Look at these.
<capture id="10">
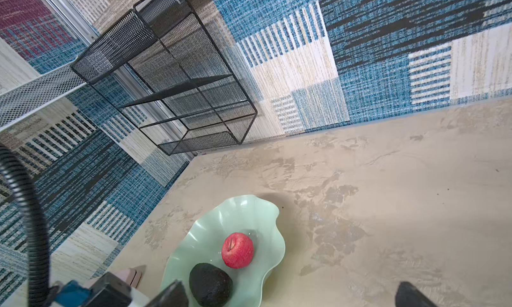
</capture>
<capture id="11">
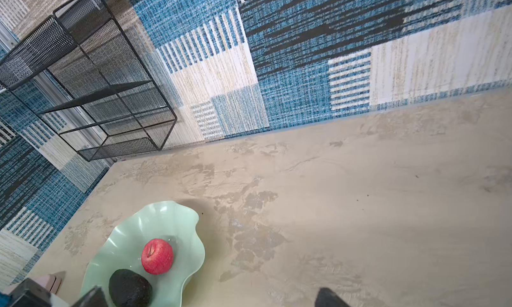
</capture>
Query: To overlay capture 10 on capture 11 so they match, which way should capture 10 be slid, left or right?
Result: left
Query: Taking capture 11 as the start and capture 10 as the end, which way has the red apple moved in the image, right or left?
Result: right
